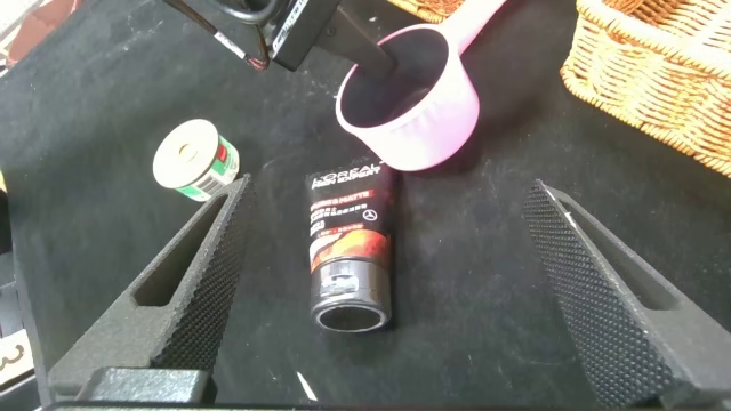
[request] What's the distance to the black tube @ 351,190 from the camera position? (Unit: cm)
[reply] 26.2
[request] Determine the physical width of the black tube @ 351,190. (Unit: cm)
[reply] 5.1
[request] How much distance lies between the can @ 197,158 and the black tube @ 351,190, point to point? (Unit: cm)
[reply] 14.1
